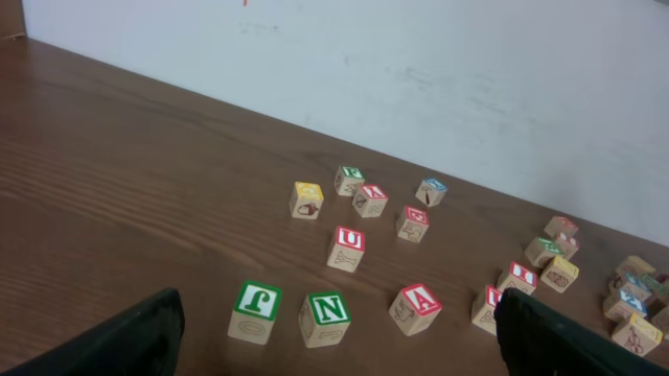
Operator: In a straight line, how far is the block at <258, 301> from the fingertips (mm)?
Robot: 173 millimeters
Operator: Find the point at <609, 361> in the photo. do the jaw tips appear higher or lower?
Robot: higher
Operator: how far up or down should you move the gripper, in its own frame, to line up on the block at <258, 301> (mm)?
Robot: 113 millimeters down
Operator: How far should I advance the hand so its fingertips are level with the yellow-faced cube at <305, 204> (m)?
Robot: 0.269 meters
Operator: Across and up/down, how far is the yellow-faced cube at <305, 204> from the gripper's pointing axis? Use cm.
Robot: 3.4 centimeters to the left, then 11.4 centimeters down
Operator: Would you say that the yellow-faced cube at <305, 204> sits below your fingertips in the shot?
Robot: no
